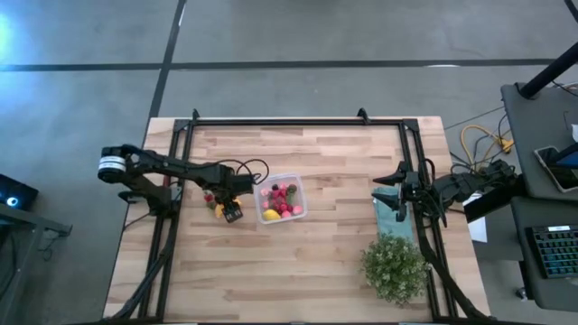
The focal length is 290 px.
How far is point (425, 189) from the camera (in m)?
0.826
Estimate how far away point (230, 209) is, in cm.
95.1
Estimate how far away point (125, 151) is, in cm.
72.0
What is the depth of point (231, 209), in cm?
95.0
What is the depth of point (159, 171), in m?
0.723
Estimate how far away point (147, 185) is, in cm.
83.1
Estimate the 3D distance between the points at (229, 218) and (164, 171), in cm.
29.1
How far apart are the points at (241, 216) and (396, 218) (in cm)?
48.0
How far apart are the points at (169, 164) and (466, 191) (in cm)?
80.9
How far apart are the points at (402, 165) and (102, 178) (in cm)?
81.5
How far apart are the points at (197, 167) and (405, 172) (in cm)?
61.0
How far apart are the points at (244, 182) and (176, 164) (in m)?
0.209
